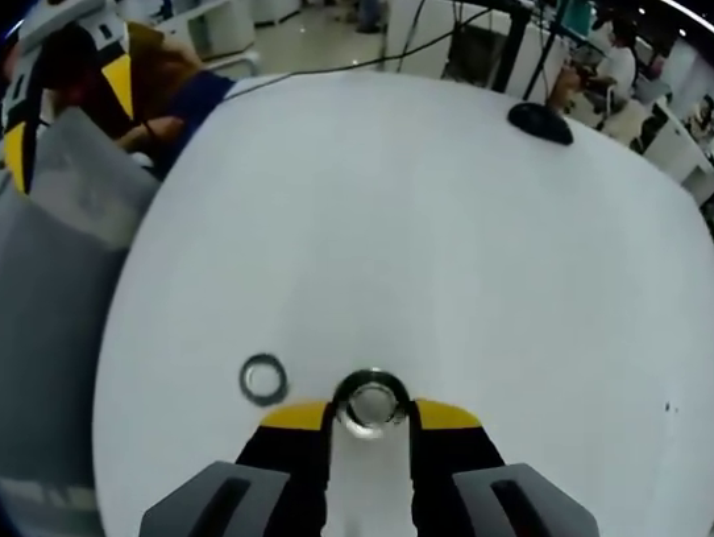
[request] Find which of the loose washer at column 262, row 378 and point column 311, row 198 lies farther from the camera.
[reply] point column 311, row 198
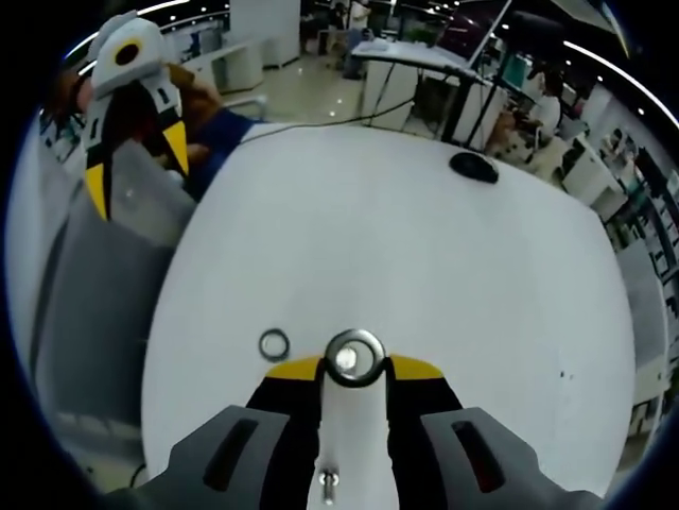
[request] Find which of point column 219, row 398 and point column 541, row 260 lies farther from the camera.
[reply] point column 541, row 260
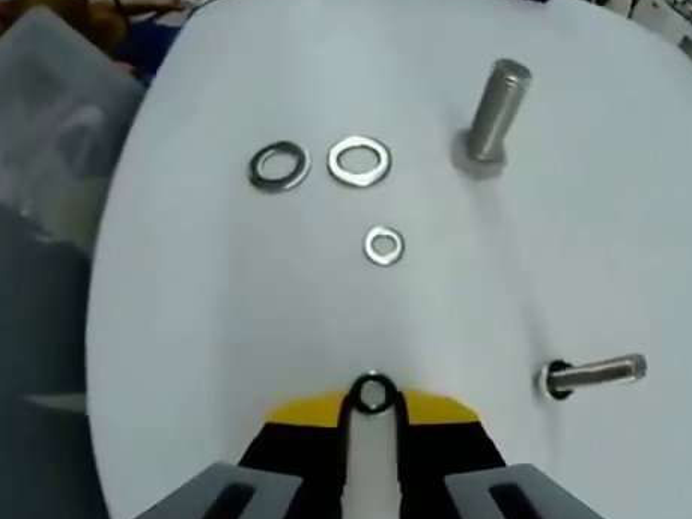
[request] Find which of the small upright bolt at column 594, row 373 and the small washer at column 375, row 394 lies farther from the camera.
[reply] the small washer
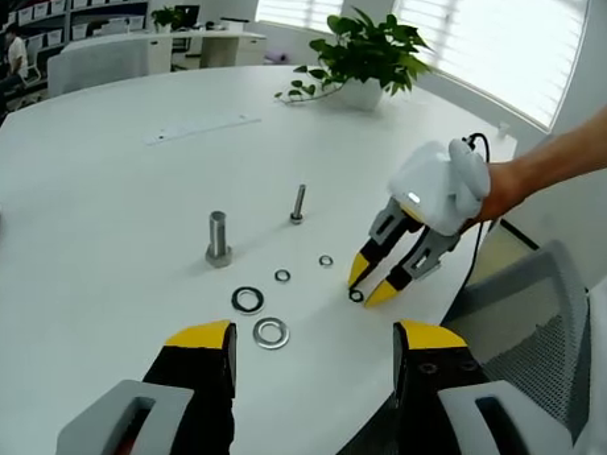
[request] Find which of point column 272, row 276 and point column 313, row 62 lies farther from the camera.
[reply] point column 313, row 62
